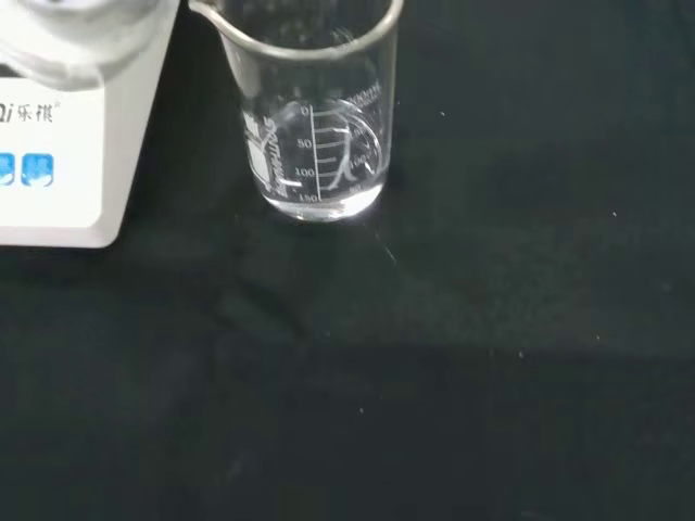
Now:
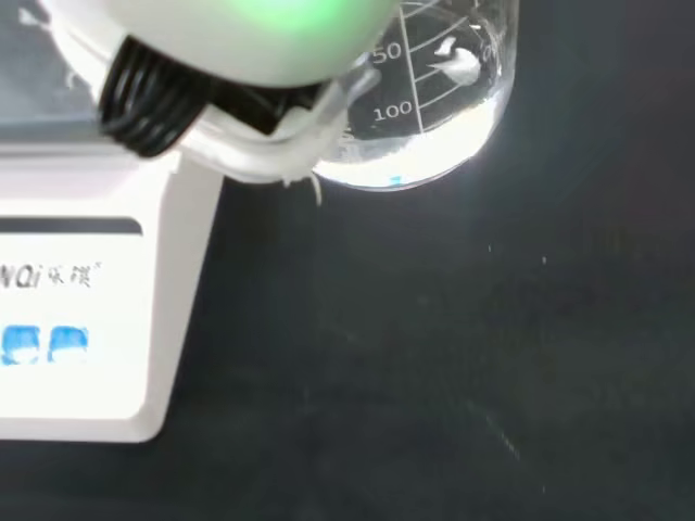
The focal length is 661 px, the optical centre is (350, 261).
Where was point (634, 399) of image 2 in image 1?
[492, 227]
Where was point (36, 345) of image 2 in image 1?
[11, 169]
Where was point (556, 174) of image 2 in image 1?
[466, 42]
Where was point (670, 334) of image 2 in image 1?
[532, 179]
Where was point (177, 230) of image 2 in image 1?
[124, 79]
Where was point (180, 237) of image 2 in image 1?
[128, 85]
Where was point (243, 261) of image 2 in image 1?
[187, 111]
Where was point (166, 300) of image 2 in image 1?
[116, 137]
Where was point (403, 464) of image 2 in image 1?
[305, 270]
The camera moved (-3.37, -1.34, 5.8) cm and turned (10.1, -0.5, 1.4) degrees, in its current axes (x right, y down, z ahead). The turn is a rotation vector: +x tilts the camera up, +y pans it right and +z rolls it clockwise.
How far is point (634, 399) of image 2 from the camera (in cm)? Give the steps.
In image 1: (492, 227)
Lens distortion: small
Corrected for the turn = (492, 227) rotated by (-10.1, 0.5, -1.4) degrees = (499, 340)
Parallax in x = 499 - 634 = -135 px
Pixels from centre = 499 - 350 = 149 px
Depth = (focal length * move right - pixels from centre * move ahead) / parallax = (661 * (-3.37) - 149 * 5.8) / (-135) = (-2227.57 - 864.2) / (-135) = -3091.77 / (-135) = 22.9 cm
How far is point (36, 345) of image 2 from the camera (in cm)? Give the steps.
In image 1: (11, 169)
Lens distortion: small
Corrected for the turn = (11, 169) rotated by (-10.1, 0.5, -1.4) degrees = (20, 294)
Parallax in y = 294 - 345 = -51 px
Pixels from centre = 294 - 261 = 33 px
Depth = (focal length * move down - pixels from centre * move ahead) / parallax = (661 * (-1.34) - 33 * 5.8) / (-51) = (-885.74 - 191.4) / (-51) = -1077.14 / (-51) = 21.1 cm
